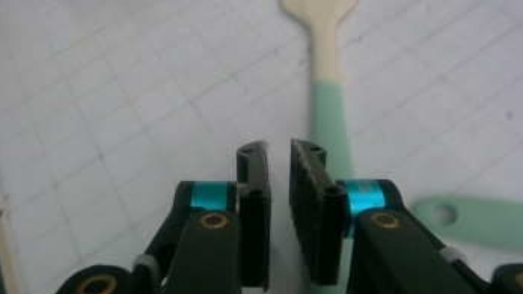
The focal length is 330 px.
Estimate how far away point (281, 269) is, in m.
0.116
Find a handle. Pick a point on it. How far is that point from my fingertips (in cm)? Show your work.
Where the fingertips would meet: at (270, 175), depth ≈ 11.2 cm
Handle: at (508, 225), depth ≈ 10.3 cm
Forward = object depth - fingertip depth = 10.3 - 11.2 = -0.9 cm
Right of the fingertips ≈ 7.4 cm
Down from the fingertips ≈ 1.5 cm
Distance = sqrt(forward^2 + right^2 + down^2) = sqrt((-0.9)^2 + 7.4^2 + 1.5^2) = 7.6 cm
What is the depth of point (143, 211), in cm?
13.4
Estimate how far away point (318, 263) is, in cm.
7.7
